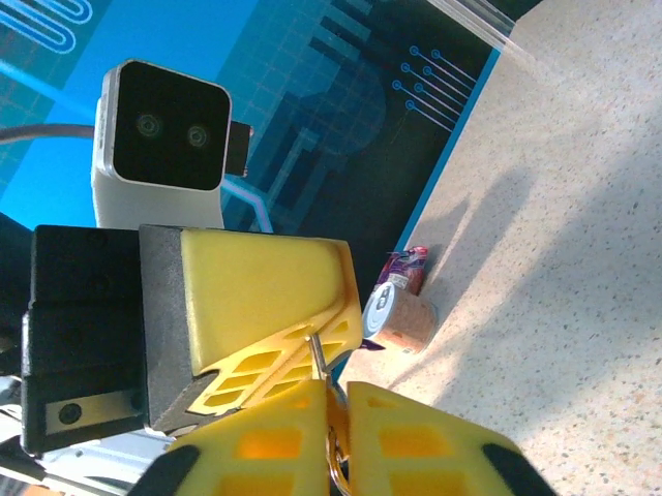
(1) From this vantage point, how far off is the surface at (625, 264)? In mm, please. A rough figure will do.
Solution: Around 287 mm.
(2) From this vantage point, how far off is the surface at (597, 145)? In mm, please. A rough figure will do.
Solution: Around 371 mm.
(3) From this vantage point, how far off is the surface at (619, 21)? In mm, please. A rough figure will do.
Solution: Around 433 mm.
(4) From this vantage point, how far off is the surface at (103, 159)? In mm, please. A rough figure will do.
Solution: Around 144 mm.
